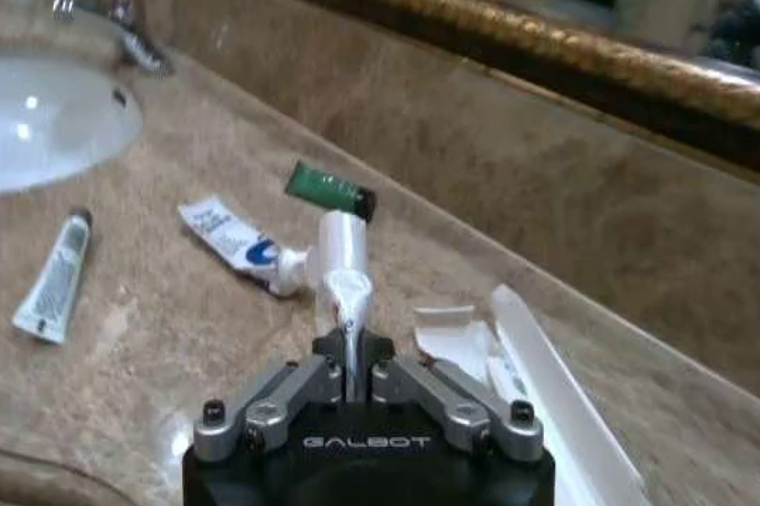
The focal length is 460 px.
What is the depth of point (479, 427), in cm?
13.0
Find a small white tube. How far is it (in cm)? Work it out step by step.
Pixel: (43, 315)
Endpoints: (37, 337), (72, 211)
Span in pixels = √((72 - 37)² + (337 - 211)²) = 131 px
Physical span ≈ 10.1 cm
Distance from the camera = focal length · physical span / span in pixels = 460 · 10.1 / 131 = 35.5 cm
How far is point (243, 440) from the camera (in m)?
0.130
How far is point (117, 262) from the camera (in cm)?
40.6
